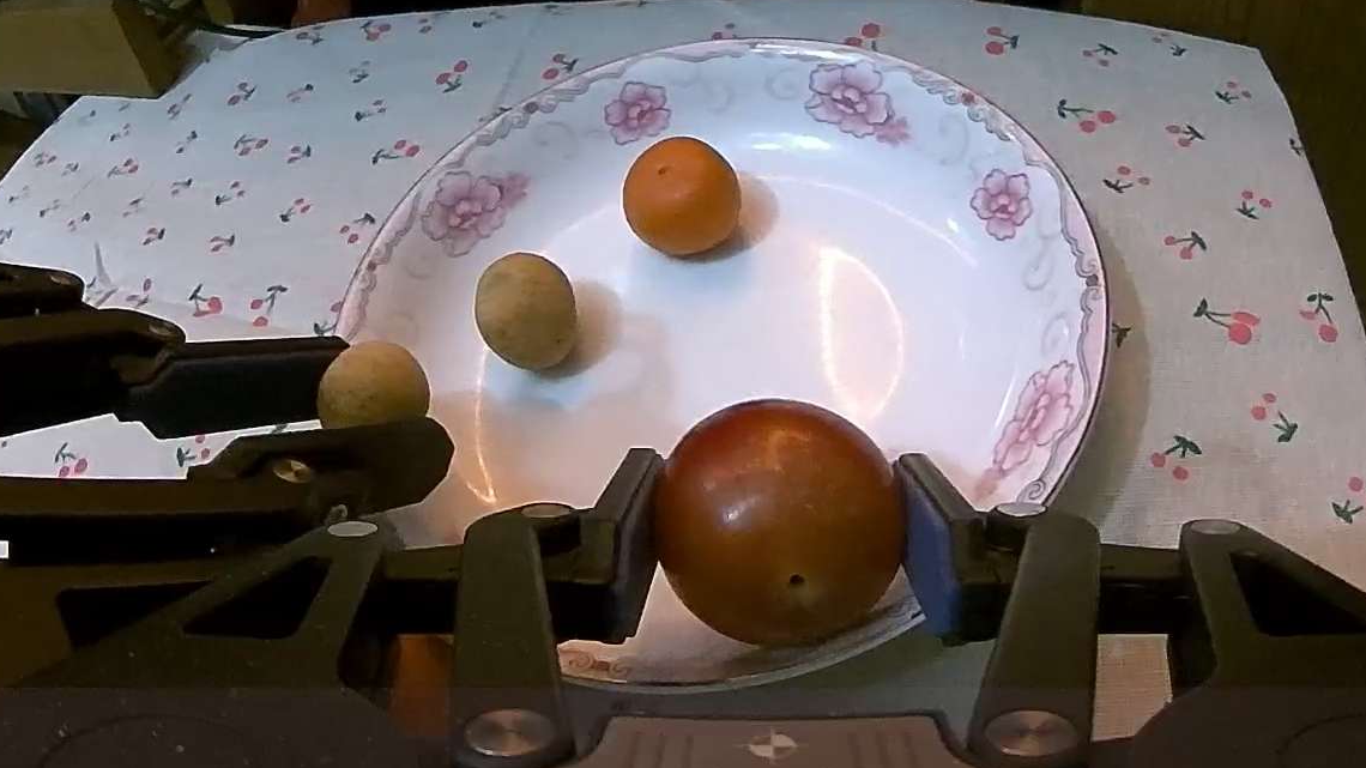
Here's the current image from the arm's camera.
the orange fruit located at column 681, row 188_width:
3.1 cm
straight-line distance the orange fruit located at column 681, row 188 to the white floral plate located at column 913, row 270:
6.3 cm
